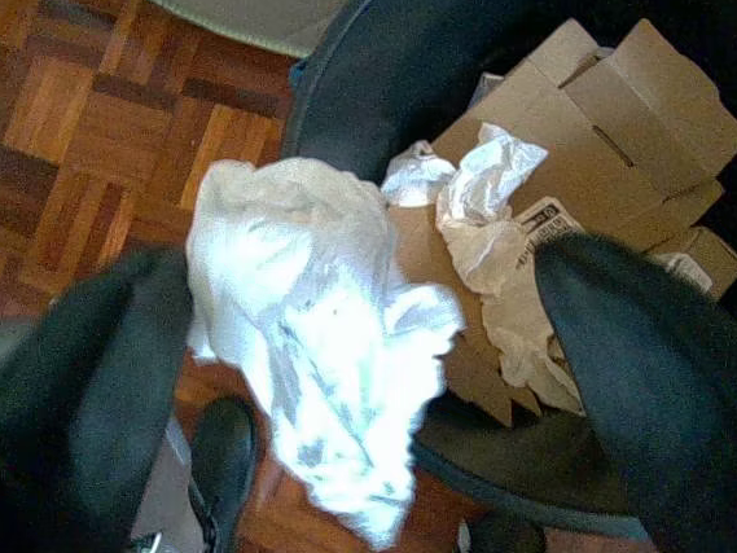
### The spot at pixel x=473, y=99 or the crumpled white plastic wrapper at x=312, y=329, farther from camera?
the spot at pixel x=473, y=99

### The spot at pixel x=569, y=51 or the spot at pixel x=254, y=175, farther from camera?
the spot at pixel x=569, y=51

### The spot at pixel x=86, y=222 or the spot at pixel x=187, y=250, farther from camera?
the spot at pixel x=86, y=222

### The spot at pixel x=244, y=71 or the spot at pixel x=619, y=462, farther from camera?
the spot at pixel x=244, y=71

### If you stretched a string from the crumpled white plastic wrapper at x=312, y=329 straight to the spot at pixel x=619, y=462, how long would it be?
53 mm

